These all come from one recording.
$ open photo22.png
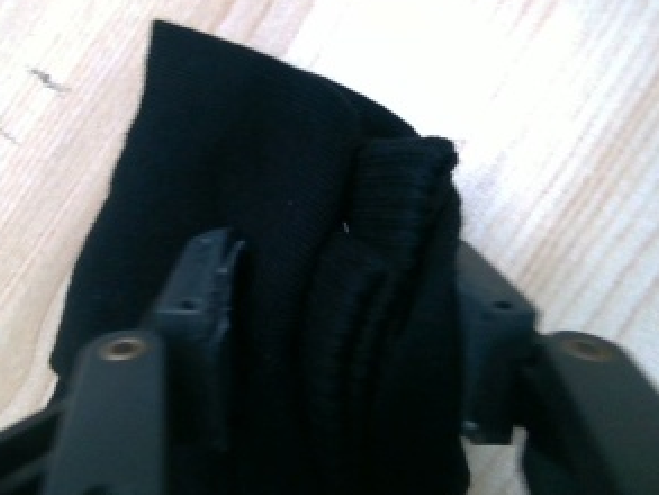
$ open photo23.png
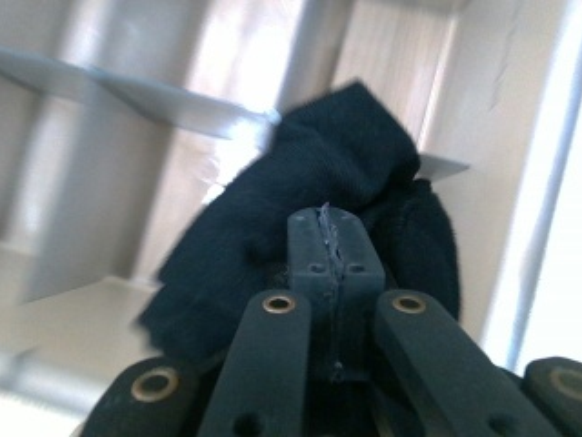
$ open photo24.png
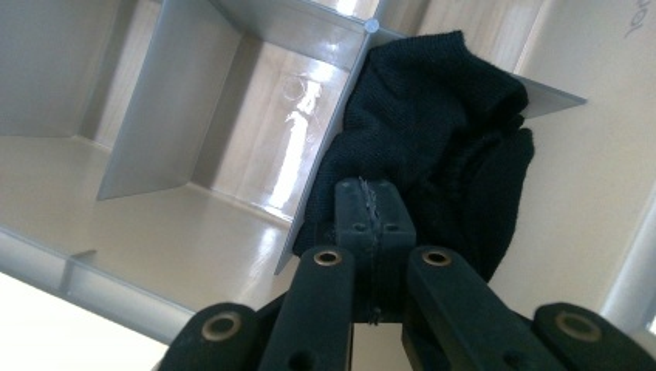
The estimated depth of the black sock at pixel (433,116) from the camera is 9.0 cm.
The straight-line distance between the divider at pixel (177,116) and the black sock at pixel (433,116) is 9.0 cm.
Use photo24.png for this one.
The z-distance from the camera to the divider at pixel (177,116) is 12.3 cm.
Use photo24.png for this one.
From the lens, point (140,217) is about 10.2 cm away.
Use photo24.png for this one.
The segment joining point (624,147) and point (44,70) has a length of 18.7 cm.
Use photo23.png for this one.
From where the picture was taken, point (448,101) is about 16.1 cm away.
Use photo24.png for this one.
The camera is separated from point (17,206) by 8.1 cm.
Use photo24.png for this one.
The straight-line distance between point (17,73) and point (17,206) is 7.2 cm.
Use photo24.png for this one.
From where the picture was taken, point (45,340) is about 16.6 cm away.
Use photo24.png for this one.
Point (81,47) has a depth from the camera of 14.0 cm.
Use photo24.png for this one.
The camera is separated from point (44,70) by 13.0 cm.
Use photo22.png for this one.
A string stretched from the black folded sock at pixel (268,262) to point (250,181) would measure 1.9 cm.
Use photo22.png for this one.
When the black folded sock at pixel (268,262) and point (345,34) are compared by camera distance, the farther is point (345,34).
